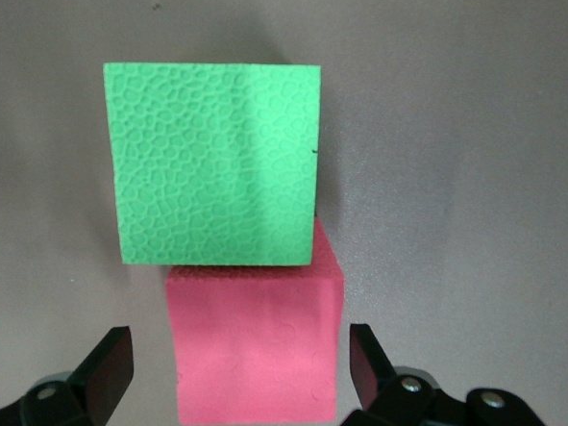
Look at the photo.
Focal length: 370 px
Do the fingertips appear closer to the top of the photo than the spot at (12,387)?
yes
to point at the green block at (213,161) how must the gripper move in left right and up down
5 mm to the left; 76 mm up
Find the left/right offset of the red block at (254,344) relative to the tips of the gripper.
7 mm to the right
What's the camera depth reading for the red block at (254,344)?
approximately 129 mm
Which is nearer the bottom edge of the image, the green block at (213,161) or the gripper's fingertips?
the gripper's fingertips
